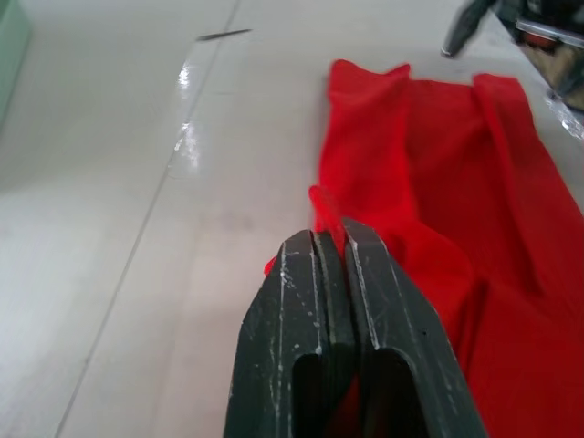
Tell me the distance from the viewpoint to the surface at (x=339, y=401).

6.0 cm

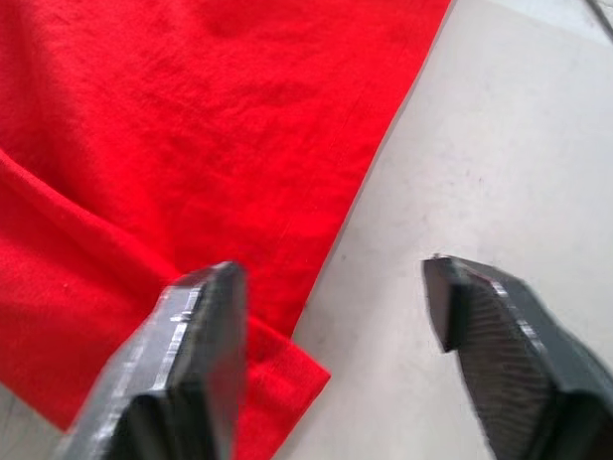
Tell me the distance from the viewpoint to the surface at (x=90, y=198).

10.6 cm

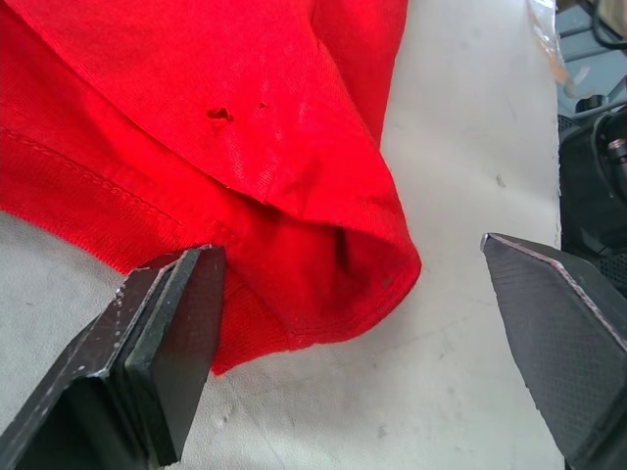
Tell me the distance from the viewpoint to the surface at (x=417, y=78).

16.5 cm

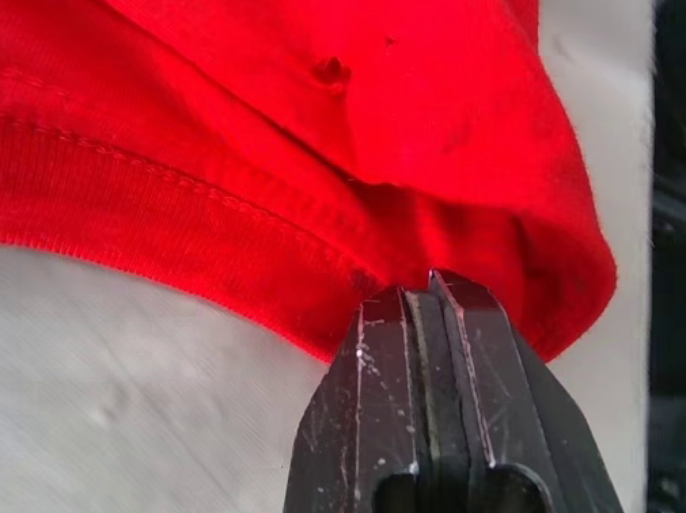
Tell me the distance from the viewpoint to the surface at (x=199, y=87).

9.2 cm

